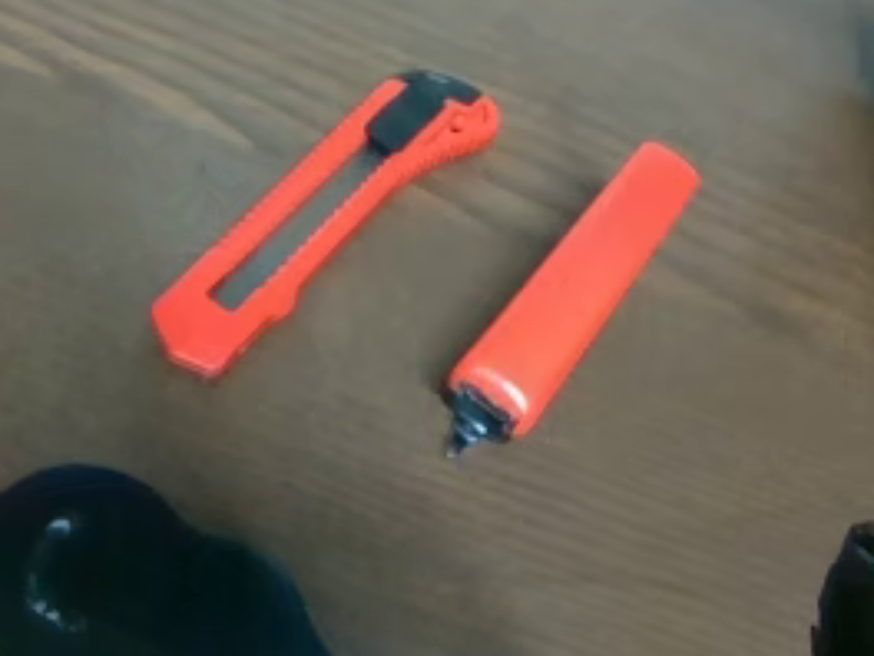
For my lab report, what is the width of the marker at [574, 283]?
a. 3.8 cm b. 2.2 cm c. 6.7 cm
b
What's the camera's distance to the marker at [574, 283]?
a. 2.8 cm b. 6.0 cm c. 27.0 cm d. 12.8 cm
c
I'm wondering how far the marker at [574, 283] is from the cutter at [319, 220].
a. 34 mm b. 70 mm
b
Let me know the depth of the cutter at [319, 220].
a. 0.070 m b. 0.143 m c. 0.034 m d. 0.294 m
d
